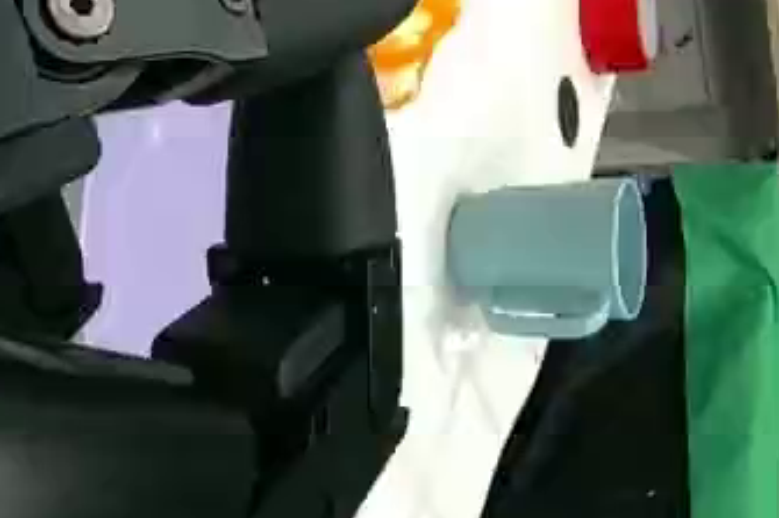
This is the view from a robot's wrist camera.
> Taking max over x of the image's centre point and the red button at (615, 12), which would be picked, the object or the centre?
the object
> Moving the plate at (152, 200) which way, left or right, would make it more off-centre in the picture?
left
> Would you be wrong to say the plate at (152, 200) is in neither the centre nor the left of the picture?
yes
